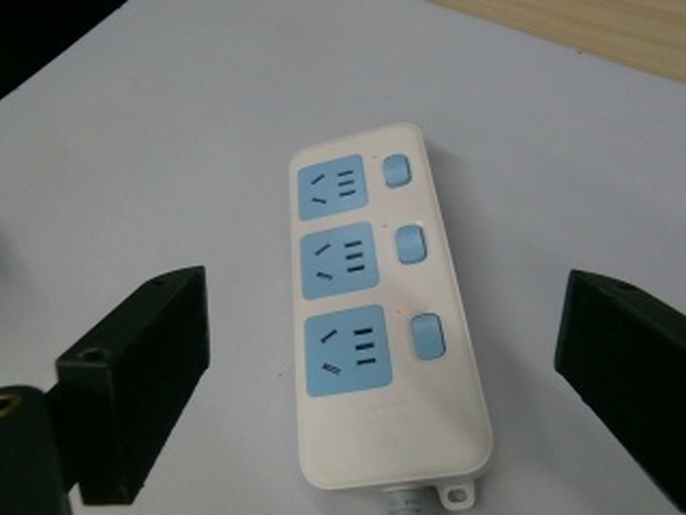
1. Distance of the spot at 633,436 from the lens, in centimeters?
Approximately 8.0 centimeters.
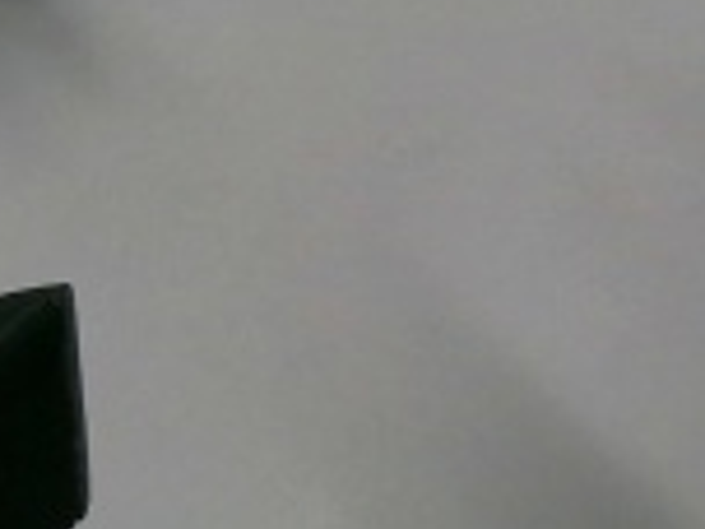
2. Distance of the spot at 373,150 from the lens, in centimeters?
Approximately 23.3 centimeters.
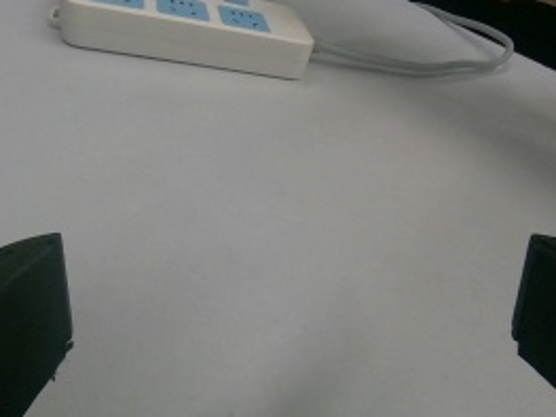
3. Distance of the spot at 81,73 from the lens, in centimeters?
Approximately 26.4 centimeters.
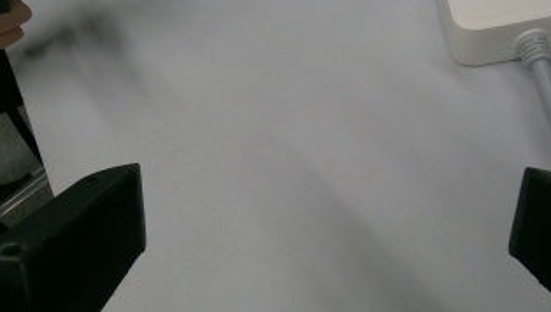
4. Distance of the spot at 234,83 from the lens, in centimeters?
Approximately 26.3 centimeters.
